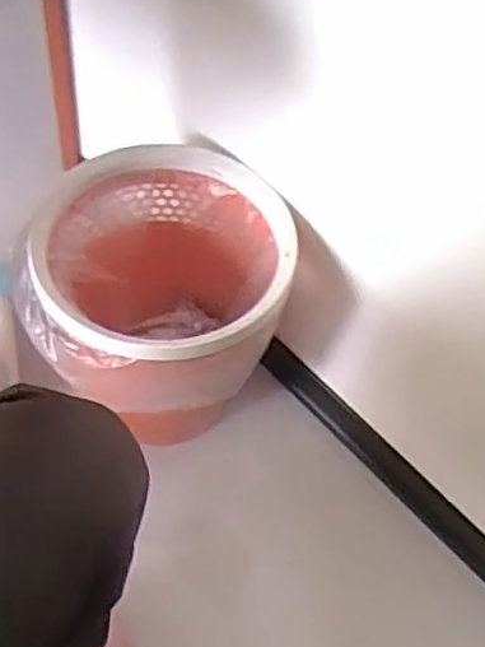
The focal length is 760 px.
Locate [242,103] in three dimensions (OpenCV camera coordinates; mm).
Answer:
(-2, -275, 982)

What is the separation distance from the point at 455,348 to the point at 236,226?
0.898ft

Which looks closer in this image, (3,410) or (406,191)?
(3,410)

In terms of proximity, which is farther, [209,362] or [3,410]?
[209,362]

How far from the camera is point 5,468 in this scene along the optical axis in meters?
0.482

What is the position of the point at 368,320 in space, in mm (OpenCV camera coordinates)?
(139, -2, 865)

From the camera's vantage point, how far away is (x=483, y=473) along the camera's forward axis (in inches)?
33.96

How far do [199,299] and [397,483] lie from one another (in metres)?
0.339

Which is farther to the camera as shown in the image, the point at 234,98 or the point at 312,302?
the point at 234,98

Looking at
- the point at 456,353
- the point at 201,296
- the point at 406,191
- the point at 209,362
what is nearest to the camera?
the point at 209,362

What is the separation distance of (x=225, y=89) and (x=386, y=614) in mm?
696

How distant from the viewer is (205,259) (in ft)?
3.037

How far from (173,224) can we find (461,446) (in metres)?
0.416

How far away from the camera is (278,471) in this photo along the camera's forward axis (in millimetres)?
1052

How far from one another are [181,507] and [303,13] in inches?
24.70

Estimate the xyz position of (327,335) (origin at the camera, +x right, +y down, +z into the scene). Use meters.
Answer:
(0.100, 0.015, 0.913)

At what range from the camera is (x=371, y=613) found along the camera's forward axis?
0.989m

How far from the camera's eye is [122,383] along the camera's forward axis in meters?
0.746

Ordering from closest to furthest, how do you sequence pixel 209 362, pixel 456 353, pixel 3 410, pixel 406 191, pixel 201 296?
1. pixel 3 410
2. pixel 209 362
3. pixel 456 353
4. pixel 201 296
5. pixel 406 191

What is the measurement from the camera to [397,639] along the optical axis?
0.963 m

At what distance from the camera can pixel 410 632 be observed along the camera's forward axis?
95.5 centimetres

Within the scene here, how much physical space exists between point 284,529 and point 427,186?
0.509 m

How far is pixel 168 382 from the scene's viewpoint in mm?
752
